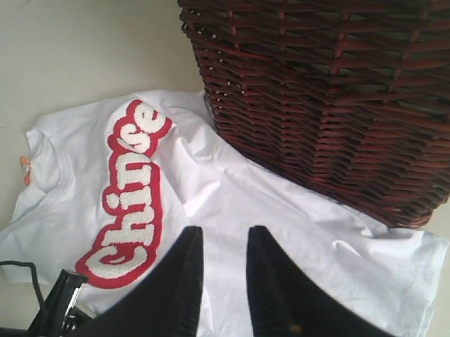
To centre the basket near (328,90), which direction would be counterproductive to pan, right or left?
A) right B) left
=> B
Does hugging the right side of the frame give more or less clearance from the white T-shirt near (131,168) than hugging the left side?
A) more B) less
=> A
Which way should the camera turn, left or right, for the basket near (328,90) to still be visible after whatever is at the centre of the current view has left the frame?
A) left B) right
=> B
